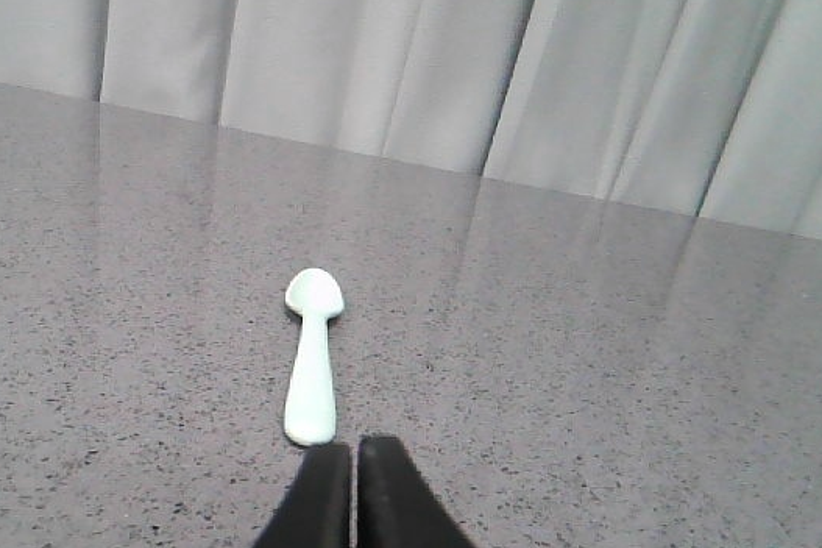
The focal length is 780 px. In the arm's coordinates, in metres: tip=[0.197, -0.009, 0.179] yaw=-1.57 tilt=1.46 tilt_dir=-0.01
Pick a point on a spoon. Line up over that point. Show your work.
Spoon: at (312, 297)
Where the gripper would land: below the picture
Gap right in the picture ≈ 0.002 m
Gap up in the picture ≈ 0.279 m
Picture right, in the arm's axes = (cos(yaw), sin(yaw)) = (cos(-1.57), sin(-1.57)) = (0.001, -1.000)
Picture up, in the arm's axes = (-sin(yaw), cos(yaw)) = (1.000, 0.001)
Move = gap right · picture right + gap up · picture up = 0.002 · (0.001, -1.000) + 0.279 · (1.000, 0.001) = (0.279, -0.002) m
New position = tip + move = (0.197, -0.009) + (0.279, -0.002) = (0.476, -0.011) m
Distance to move = √(0.279² + (-0.002)²) = 0.279 m
Lined up before the move (within 0.02 m)? 0.279 ≥ 0.02, so no
